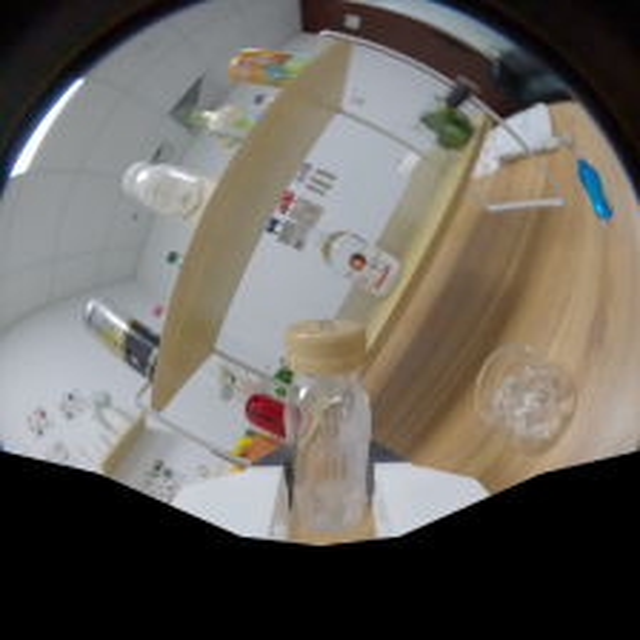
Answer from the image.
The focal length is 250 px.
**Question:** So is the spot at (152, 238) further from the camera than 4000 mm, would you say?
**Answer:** no

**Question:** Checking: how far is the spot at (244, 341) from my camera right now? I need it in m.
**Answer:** 2.165 m

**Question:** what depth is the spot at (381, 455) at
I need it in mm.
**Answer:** 104 mm

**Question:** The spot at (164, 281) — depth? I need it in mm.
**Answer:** 2007 mm

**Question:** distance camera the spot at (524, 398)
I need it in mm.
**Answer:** 143 mm

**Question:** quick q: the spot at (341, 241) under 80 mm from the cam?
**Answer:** no

